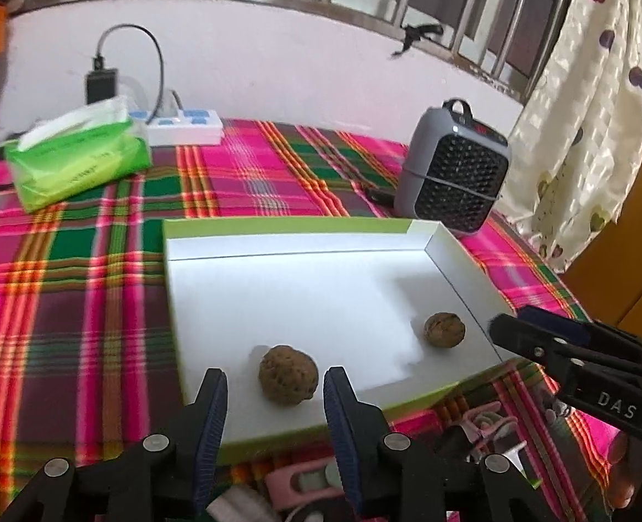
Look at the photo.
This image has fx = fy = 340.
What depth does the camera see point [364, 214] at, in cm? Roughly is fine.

roughly 35 cm

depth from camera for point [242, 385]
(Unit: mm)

roughly 167 mm

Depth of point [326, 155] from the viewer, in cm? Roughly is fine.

roughly 46 cm

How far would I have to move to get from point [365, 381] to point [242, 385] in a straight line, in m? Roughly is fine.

roughly 0.07 m

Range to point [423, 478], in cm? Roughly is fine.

roughly 6 cm

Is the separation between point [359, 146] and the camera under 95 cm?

yes

